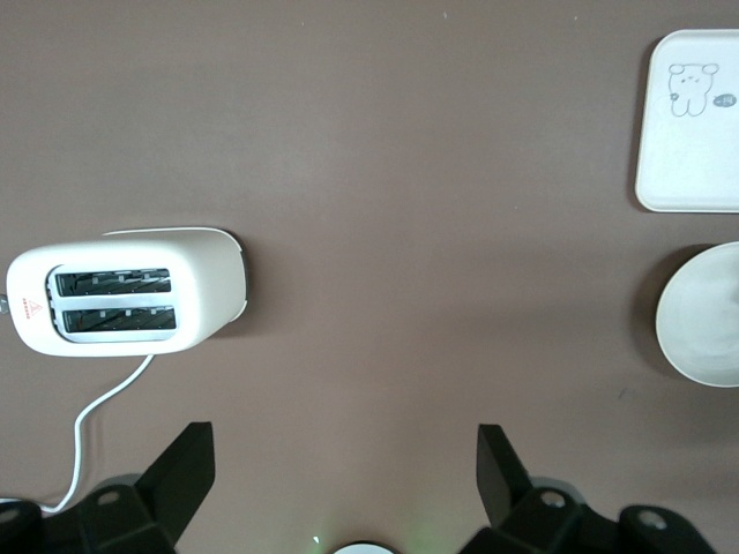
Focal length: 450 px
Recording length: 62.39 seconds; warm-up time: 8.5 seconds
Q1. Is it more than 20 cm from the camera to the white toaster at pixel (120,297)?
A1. yes

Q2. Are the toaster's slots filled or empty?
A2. Empty

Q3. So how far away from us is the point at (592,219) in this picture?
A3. 60.2 cm

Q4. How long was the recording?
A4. The recording was 62.39 seconds long.

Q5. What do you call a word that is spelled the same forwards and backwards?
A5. It is called a palindrome.

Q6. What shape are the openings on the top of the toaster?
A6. Long, narrow rectangles

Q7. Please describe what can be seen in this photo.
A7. A white two-slot toaster with a white cord sits on the left of a plain brownish-grey surface. On the right are a white tray with a small cartoon animal drawing and a round white dish, both cut off by the edge of the photo. Black gripper parts show along the bottom, with part of another white object between them.

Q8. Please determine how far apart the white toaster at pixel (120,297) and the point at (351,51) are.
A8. 41.3 cm

